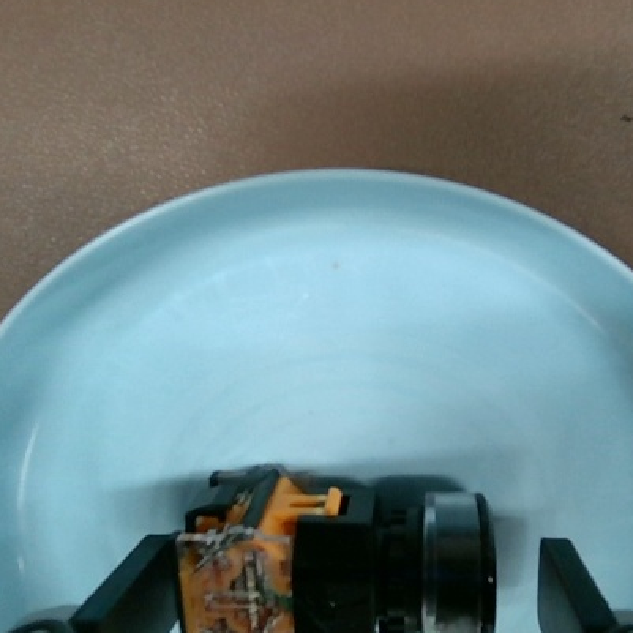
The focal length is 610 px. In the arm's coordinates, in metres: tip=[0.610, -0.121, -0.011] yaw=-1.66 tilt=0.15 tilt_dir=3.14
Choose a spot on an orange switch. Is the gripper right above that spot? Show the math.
Orange switch: at (337, 578)
Where the gripper would land: (357, 571)
Error right in the image ≈ -0.002 m
Error up in the image ≈ 0.023 m
Image right, in the arm's axes = (cos(yaw), sin(yaw)) = (cos(-1.66), sin(-1.66)) = (-0.089, -0.996)
Image up, in the arm's axes = (-sin(yaw), cos(yaw)) = (0.996, -0.089)
Move = error right * image right + error up * image up = -0.002 * (-0.089, -0.996) + 0.023 * (0.996, -0.089) = (0.023, 0.000) m
New position = tip + move = (0.610, -0.121) + (0.023, 0.000) = (0.633, -0.121) m
Length of the move = sqrt(0.023^2 + 0.000^2) = 0.023 m
Lined up (within 0.02 m)? 0.023 >= 0.02, so no
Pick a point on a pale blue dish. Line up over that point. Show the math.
Pale blue dish: at (359, 270)
Where the gripper would land: (357, 571)
Error right in the image ≈ 0.004 m
Error up in the image ≈ 0.083 m
Image right, in the arm's axes = (cos(yaw), sin(yaw)) = (cos(-1.66), sin(-1.66)) = (-0.089, -0.996)
Image up, in the arm's axes = (-sin(yaw), cos(yaw)) = (0.996, -0.089)
Move = error right * image right + error up * image up = 0.004 * (-0.089, -0.996) + 0.083 * (0.996, -0.089) = (0.082, -0.011) m
New position = tip + move = (0.610, -0.121) + (0.082, -0.011) = (0.692, -0.132) m
Length of the move = sqrt(0.082^2 + (-0.011)^2) = 0.083 m
Lined up to begin with (within 0.02 m)? 0.083 >= 0.02, so no
